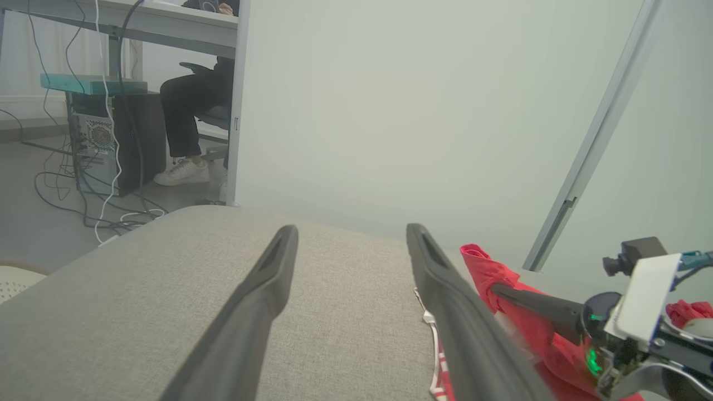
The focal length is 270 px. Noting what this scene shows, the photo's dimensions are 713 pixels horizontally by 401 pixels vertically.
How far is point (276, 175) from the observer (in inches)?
31.02

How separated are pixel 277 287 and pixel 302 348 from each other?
0.224 m

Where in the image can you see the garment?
(490, 273)

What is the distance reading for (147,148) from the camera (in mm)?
1379

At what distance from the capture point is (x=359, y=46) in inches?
26.38

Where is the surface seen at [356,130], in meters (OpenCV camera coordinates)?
(-0.001, -0.227, 0.738)

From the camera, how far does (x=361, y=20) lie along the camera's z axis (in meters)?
0.650

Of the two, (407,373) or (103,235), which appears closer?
(407,373)

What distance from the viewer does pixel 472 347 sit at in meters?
0.060

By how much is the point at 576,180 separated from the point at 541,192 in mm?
106

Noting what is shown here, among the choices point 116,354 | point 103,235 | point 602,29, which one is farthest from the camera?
point 103,235

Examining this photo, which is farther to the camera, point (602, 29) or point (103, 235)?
point (103, 235)

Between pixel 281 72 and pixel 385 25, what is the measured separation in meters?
0.282

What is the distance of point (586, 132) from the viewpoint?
72.7 cm

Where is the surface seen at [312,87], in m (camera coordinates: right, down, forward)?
(-0.114, -0.330, 0.706)

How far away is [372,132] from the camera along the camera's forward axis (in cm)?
73.9

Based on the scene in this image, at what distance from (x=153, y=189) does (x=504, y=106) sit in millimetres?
1754

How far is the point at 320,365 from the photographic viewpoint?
0.254m
